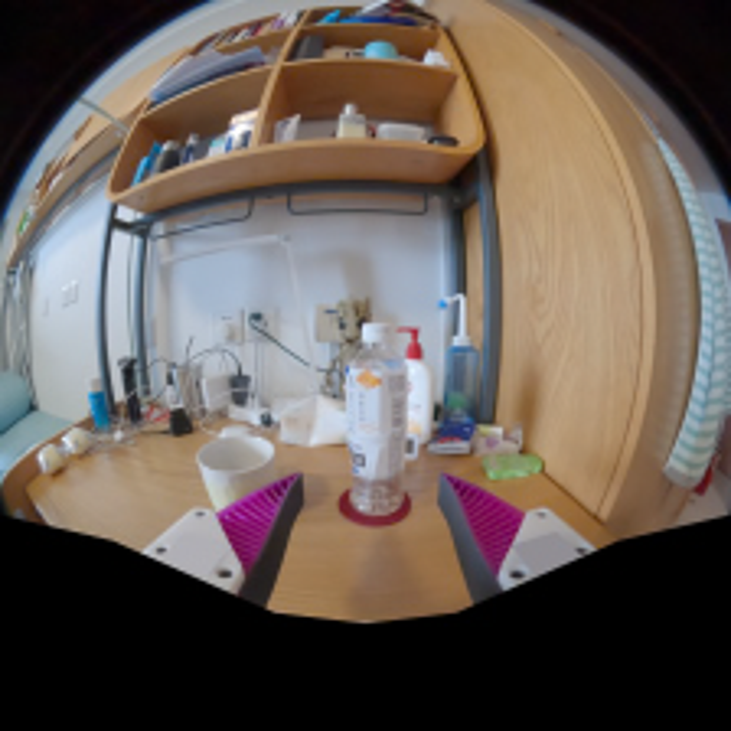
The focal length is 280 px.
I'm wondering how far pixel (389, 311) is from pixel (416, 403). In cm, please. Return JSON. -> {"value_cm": 27.7}
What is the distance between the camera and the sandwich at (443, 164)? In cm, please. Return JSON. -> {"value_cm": null}
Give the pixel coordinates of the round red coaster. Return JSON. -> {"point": [373, 520]}
